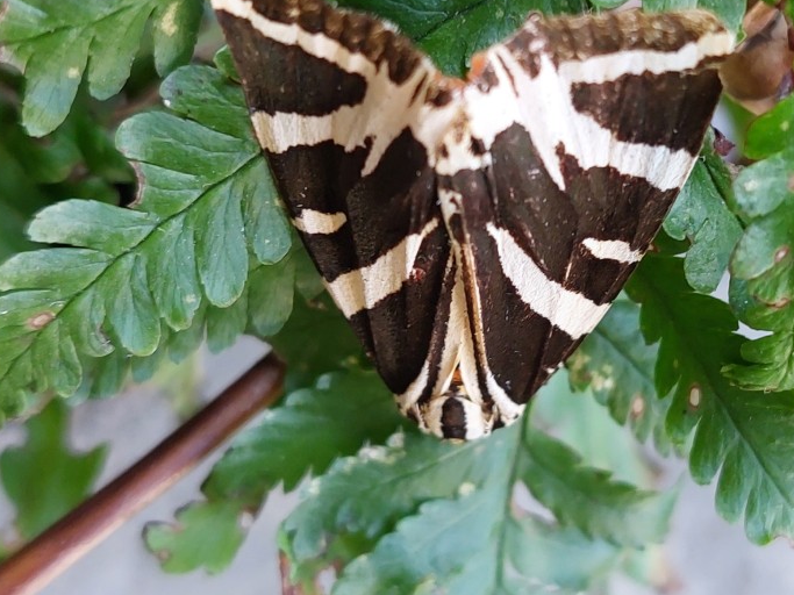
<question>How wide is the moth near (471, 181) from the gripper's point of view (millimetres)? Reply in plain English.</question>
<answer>The width across the moth near (471, 181) works out to 27 millimetres.</answer>
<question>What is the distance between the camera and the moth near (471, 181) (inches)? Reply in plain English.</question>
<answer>The distance from the camera to the moth near (471, 181) is 2.8 inches.</answer>
